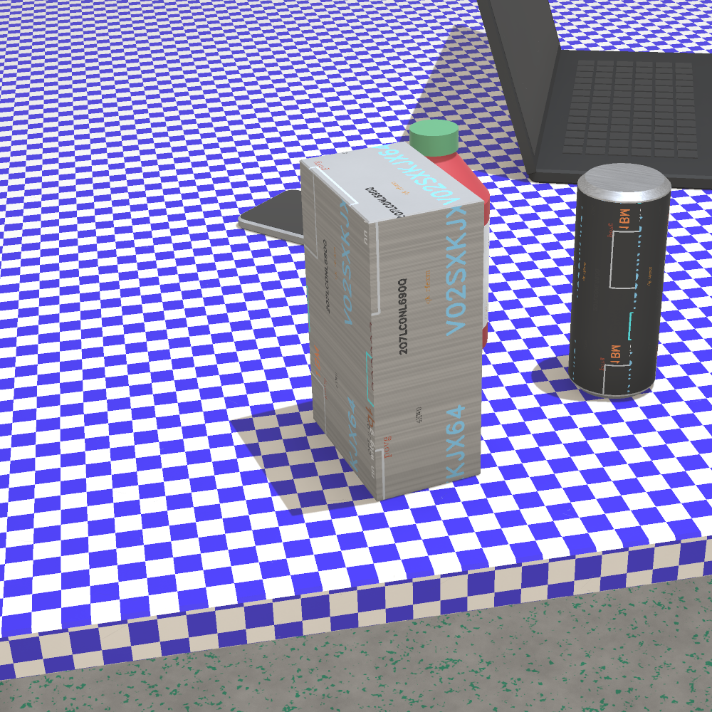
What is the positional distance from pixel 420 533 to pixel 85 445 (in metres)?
0.214

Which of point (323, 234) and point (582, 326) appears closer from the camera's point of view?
point (323, 234)

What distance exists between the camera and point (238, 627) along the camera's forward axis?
2.271 ft

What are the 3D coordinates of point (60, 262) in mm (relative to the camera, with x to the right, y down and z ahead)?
(-221, -70, 1040)

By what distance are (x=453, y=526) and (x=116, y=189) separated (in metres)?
0.552

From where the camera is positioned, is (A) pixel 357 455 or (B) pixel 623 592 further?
(B) pixel 623 592

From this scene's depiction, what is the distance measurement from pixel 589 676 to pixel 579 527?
126.0cm

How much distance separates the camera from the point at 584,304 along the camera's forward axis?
32.24 inches

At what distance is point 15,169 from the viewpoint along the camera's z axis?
1215 mm

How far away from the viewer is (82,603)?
0.686 meters

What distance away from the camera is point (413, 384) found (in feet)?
2.388

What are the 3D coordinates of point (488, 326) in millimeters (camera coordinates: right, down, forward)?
(89, -20, 929)

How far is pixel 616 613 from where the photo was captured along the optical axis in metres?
2.035

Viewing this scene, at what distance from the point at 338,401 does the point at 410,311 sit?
3.69 inches

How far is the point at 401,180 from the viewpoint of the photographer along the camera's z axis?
72.0 cm

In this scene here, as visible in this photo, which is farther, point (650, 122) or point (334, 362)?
point (650, 122)

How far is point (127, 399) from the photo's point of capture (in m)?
0.860
